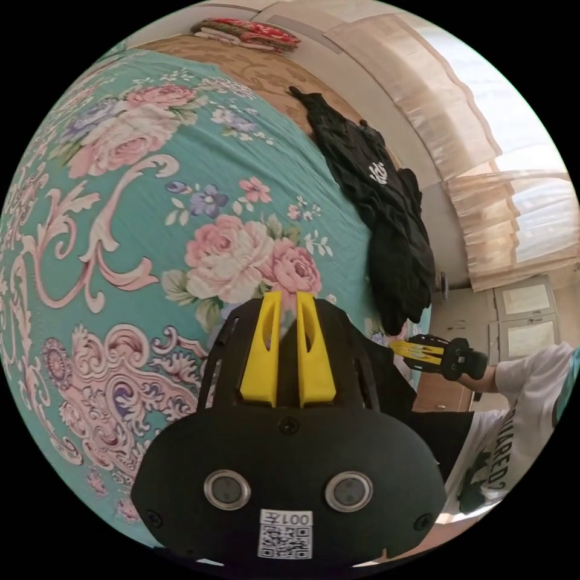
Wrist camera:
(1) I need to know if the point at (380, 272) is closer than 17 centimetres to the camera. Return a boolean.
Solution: false
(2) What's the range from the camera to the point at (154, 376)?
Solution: 10.5 centimetres.
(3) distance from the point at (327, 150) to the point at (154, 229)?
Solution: ~36.9 centimetres
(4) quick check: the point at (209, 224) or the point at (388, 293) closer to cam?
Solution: I'd say the point at (209, 224).
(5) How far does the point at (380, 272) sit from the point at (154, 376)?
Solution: The distance is about 34.7 centimetres.
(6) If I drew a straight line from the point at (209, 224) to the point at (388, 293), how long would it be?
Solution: Looks like 29.5 centimetres.
